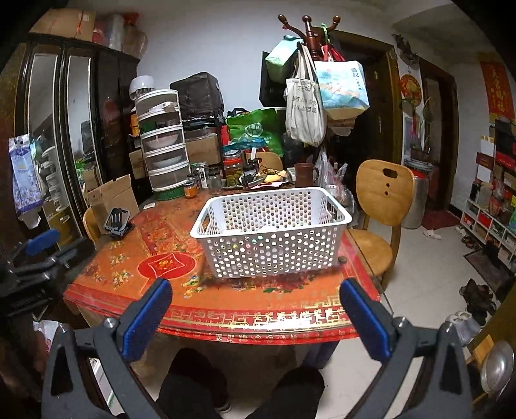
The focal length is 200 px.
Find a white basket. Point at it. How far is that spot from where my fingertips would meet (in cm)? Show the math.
Where the fingertips would meet: pixel (256, 275), depth ≈ 12.9 cm
White basket: pixel (283, 230), depth ≈ 35.0 cm
Forward = object depth - fingertip depth = 35.0 - 12.9 = 22.1 cm
Right of the fingertips ≈ 5.0 cm
Down from the fingertips ≈ -2.0 cm
Straight-line distance = √(forward² + right² + down²) = √(22.1² + 5.0² + (-2.0)²) = 22.7 cm
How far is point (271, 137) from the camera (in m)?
1.422
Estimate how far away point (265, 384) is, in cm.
76.2
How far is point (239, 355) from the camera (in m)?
0.943
